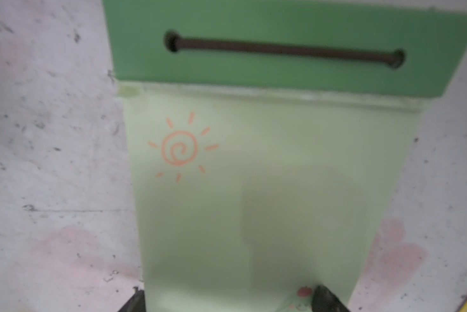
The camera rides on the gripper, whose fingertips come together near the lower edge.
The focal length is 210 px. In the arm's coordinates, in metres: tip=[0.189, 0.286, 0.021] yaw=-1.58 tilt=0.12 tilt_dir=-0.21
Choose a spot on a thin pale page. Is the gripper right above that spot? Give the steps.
Thin pale page: at (264, 173)
Going straight down, the gripper lands at: (229, 302)
Offset right in the image ≈ 0.011 m
Offset up in the image ≈ 0.057 m
Image right, in the arm's axes = (cos(yaw), sin(yaw)) = (cos(-1.58), sin(-1.58)) = (-0.009, -1.000)
Image up, in the arm's axes = (-sin(yaw), cos(yaw)) = (1.000, -0.009)
Move = offset right × image right + offset up × image up = 0.011 × (-0.009, -1.000) + 0.057 × (1.000, -0.009) = (0.057, -0.012) m
Target = tip + move = (0.189, 0.286) + (0.057, -0.012) = (0.246, 0.274) m
Length of the move = √(0.057² + (-0.012)²) = 0.058 m
Lined up (within 0.02 m)? 0.058 ≥ 0.02, so no
